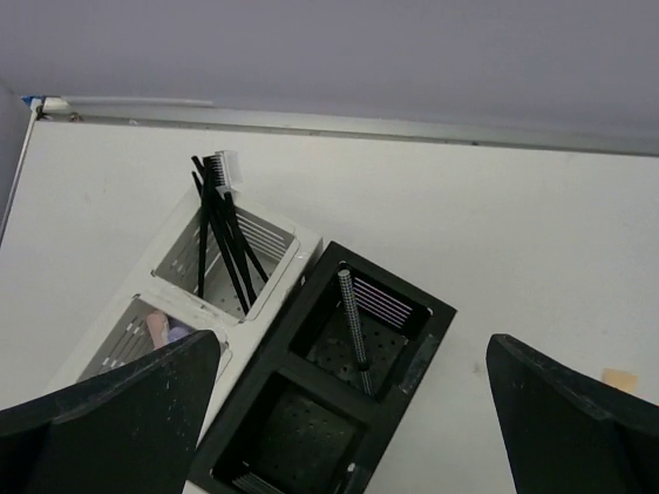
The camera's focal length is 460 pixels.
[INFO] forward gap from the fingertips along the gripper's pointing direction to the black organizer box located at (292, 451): 60 mm
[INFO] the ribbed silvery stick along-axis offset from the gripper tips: 141 mm
